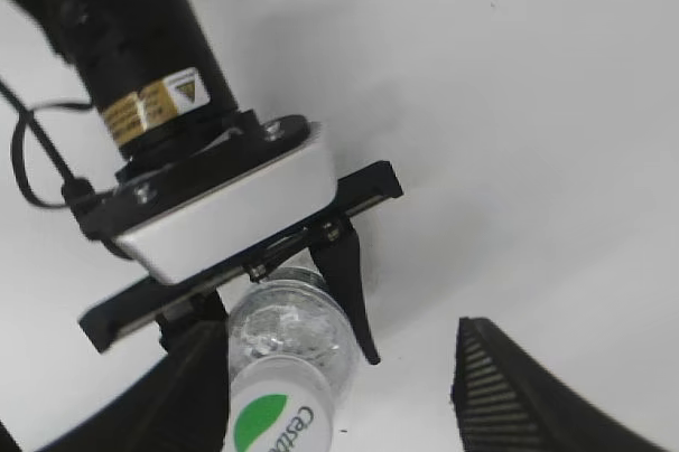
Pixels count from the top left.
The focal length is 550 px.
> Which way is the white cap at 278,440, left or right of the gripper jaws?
Left.
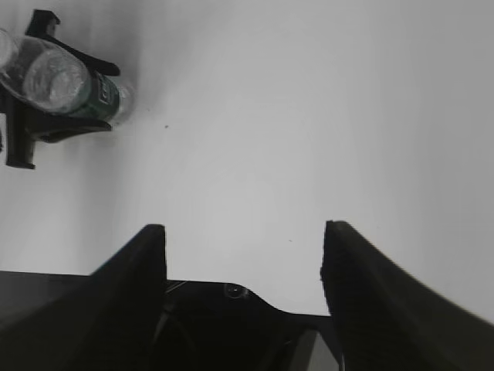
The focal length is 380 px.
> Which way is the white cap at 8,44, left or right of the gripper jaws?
Left.
